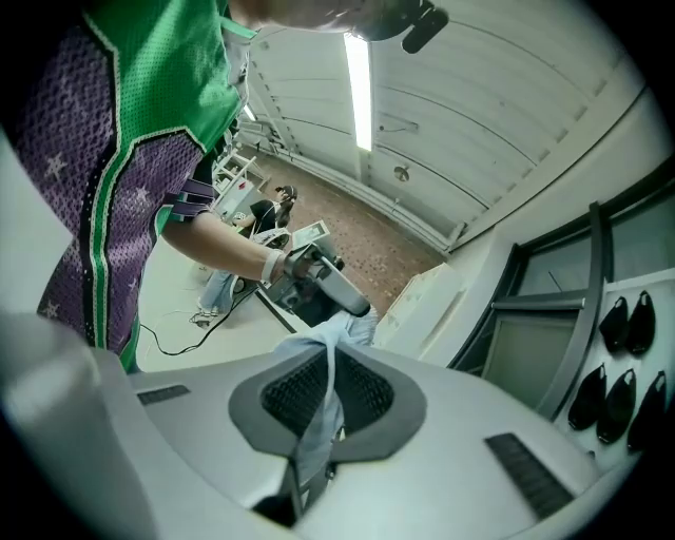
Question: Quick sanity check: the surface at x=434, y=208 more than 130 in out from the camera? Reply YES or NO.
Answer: NO

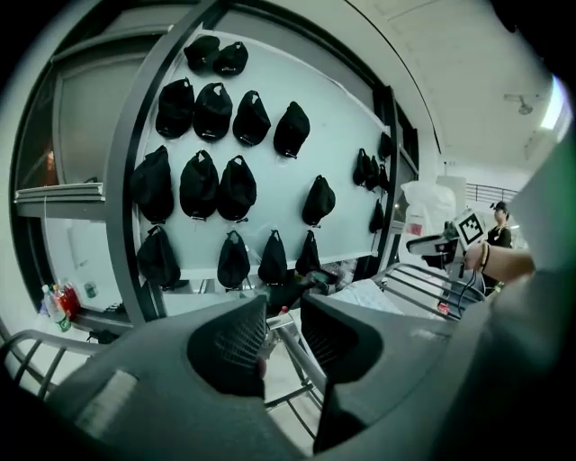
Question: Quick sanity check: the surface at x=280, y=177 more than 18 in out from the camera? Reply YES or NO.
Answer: YES

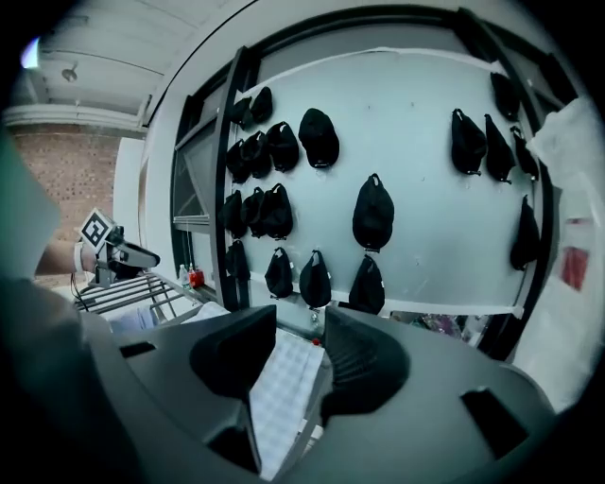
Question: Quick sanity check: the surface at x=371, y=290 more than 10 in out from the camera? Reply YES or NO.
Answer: YES

